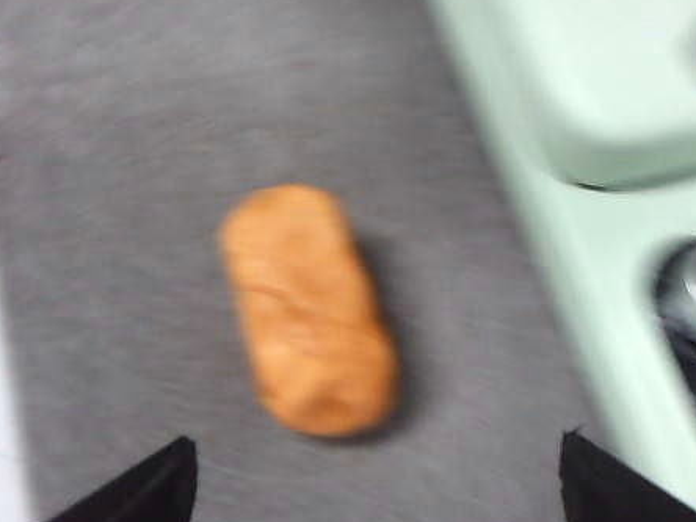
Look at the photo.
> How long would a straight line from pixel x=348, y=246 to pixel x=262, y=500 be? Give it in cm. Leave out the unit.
10.0
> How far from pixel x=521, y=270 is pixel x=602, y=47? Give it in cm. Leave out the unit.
9.9
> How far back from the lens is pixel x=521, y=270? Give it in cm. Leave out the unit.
30.4
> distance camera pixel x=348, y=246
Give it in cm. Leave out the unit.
26.2
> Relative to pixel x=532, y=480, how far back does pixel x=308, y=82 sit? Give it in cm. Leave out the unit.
6.2
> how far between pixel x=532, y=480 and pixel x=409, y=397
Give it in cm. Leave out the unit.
5.7
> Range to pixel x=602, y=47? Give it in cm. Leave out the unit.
24.3
